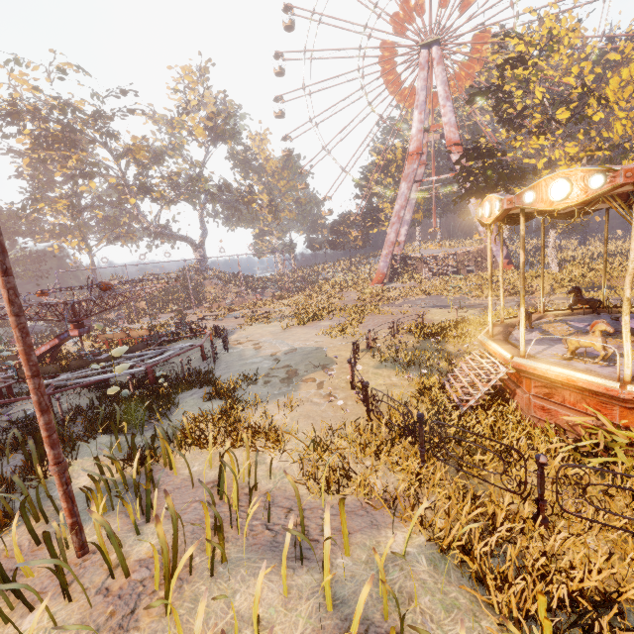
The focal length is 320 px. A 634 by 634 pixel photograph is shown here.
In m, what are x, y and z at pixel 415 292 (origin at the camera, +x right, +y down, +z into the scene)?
(9.91, -2.44, 31.86)

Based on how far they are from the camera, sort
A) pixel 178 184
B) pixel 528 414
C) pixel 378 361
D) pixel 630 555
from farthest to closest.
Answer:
pixel 178 184
pixel 378 361
pixel 528 414
pixel 630 555

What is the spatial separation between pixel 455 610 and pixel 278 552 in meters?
2.26

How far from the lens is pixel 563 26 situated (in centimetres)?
2086

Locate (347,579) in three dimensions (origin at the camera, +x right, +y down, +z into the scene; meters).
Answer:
(0.37, 3.23, 3.91)

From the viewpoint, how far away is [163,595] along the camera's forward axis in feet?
12.2

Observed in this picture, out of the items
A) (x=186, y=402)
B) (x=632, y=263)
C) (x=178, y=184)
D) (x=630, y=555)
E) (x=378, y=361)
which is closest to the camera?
(x=630, y=555)

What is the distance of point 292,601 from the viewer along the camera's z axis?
3693 mm

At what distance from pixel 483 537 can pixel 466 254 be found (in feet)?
131

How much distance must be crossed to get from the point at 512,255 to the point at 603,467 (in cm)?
5614

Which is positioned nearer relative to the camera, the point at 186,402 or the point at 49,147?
the point at 186,402

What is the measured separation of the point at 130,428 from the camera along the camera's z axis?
392 inches

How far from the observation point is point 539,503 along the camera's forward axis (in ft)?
15.3

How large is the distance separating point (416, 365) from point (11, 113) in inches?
1675

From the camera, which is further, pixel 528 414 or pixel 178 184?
pixel 178 184

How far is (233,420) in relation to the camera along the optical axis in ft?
26.9

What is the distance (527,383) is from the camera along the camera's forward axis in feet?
24.7

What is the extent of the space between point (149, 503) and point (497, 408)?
321 inches

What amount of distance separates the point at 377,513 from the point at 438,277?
37205 millimetres

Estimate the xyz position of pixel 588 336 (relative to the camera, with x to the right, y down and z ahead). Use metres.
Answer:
(5.62, 0.40, 6.55)

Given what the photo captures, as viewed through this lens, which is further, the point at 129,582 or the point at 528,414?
the point at 528,414

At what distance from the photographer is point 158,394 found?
37.4 feet

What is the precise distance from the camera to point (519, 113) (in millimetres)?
26531
